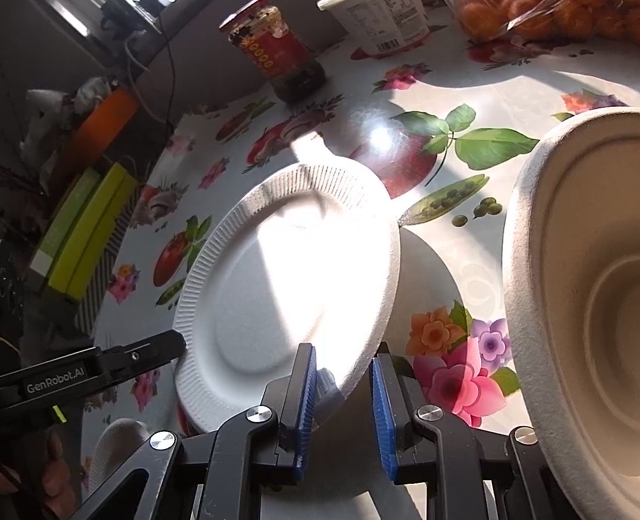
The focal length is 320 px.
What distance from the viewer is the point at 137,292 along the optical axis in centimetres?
33.3

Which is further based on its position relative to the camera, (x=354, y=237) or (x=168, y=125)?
(x=168, y=125)

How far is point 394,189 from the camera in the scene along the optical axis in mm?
176

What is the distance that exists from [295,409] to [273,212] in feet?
0.489

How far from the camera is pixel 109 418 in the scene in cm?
24.8

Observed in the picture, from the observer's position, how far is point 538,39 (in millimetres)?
171

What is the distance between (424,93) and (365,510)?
0.264 m

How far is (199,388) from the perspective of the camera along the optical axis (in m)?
0.166

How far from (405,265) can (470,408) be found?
0.237 feet

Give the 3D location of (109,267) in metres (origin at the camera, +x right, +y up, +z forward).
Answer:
(-0.372, -0.011, 0.471)

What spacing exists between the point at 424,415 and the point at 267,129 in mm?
344

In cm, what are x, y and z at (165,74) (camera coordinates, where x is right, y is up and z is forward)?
(-32.5, 38.5, 51.8)

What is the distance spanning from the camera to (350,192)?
0.160 m

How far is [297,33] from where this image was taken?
0.449 m

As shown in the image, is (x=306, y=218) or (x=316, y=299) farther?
(x=306, y=218)

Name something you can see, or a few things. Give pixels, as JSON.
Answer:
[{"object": "beige bowl", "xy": [639, 333]}]

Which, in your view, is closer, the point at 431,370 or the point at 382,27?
the point at 431,370

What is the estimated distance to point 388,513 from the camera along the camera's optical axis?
90 mm
